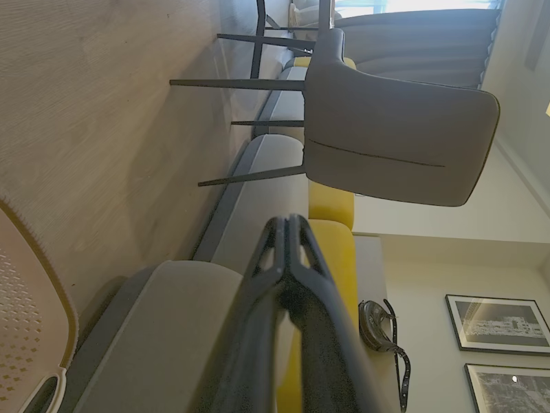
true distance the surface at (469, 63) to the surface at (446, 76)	11.0 inches
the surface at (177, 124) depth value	44.0 inches
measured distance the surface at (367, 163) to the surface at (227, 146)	31.2 inches
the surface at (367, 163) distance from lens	41.9 inches
